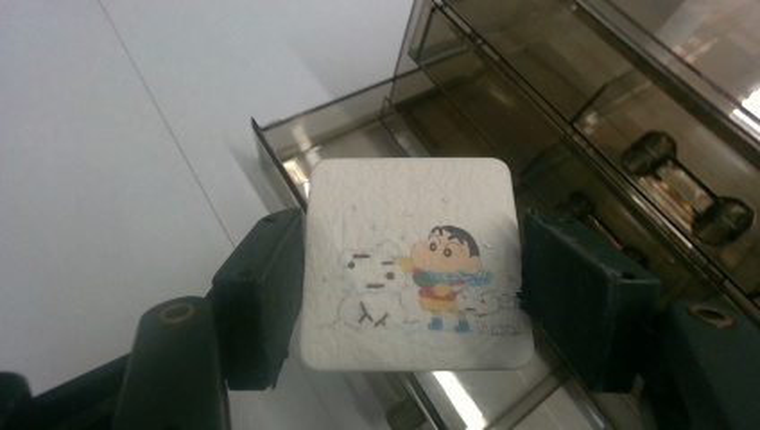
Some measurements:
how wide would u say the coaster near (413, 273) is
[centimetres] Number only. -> 4.9
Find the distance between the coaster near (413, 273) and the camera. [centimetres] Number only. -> 8.7
